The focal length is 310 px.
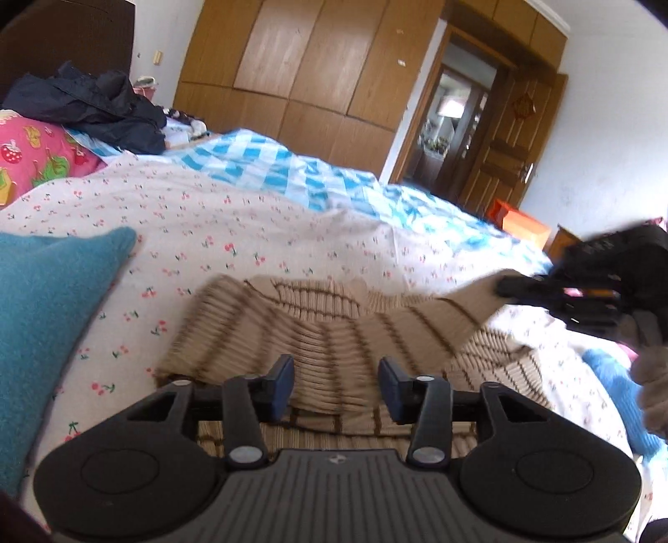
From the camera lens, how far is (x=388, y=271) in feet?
1.467

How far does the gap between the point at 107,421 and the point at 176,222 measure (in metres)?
0.361

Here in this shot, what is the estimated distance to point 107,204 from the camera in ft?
1.123

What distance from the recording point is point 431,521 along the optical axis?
41 mm

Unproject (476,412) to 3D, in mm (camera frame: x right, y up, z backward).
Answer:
(45, -39, -86)

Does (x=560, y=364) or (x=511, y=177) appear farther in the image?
(x=511, y=177)

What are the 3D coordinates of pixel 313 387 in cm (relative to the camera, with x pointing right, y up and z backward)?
(-1.6, -6.8, -21.0)

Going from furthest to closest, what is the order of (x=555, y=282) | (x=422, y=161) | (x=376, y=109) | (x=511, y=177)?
(x=422, y=161)
(x=511, y=177)
(x=376, y=109)
(x=555, y=282)

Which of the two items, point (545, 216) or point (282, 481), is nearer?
point (282, 481)

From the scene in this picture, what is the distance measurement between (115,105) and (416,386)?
0.867m

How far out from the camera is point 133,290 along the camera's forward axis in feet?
0.794

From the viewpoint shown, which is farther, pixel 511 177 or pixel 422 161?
pixel 422 161

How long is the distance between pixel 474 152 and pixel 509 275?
3.299 meters

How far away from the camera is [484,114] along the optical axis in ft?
8.777

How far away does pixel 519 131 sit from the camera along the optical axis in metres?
2.237

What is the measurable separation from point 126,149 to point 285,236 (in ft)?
1.588

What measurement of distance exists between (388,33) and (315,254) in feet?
7.217

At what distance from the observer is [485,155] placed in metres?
2.669

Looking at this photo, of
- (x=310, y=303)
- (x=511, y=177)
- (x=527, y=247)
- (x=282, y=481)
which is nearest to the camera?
(x=282, y=481)

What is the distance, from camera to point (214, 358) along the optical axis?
0.200 m

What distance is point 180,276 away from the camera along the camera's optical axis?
0.934 feet

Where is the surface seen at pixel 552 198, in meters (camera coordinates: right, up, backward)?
(1.738, 0.732, -1.977)

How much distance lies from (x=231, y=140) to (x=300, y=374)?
1024 millimetres
